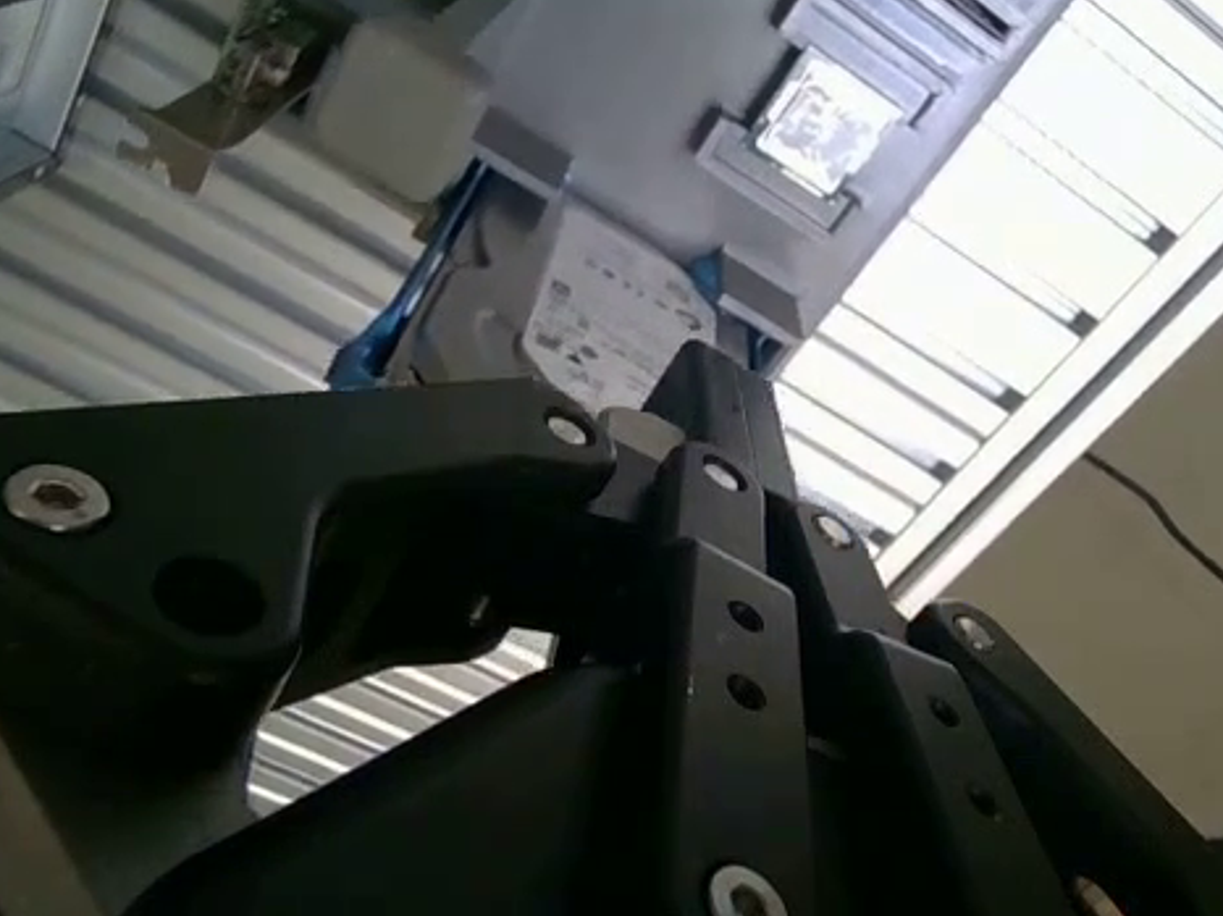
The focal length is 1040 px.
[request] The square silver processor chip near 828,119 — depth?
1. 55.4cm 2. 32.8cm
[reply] 2
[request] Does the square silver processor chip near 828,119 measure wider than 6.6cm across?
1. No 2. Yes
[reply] 1
